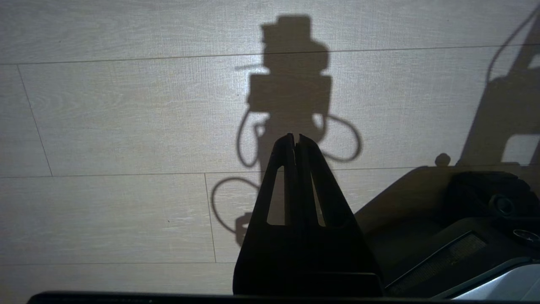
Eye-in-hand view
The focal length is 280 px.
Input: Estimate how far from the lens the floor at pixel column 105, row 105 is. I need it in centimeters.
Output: 45.6 centimeters.
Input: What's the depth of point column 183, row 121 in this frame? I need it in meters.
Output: 0.461 meters.
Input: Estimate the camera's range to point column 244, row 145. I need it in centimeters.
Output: 47.1 centimeters.
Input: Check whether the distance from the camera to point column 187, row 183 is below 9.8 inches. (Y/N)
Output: N.
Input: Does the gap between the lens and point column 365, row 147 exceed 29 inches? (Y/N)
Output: N.
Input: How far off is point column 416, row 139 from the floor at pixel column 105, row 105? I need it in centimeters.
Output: 52.4 centimeters.
